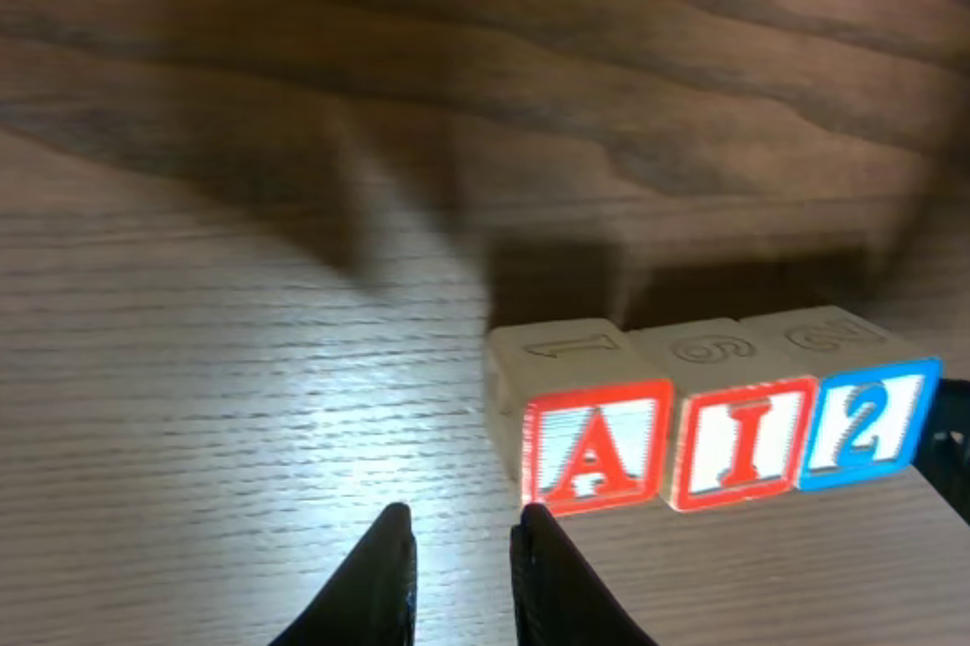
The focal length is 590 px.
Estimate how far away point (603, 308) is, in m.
0.14
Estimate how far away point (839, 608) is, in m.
0.20
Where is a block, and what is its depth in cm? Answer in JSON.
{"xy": [577, 401], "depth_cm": 10.9}
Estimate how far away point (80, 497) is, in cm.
12.9
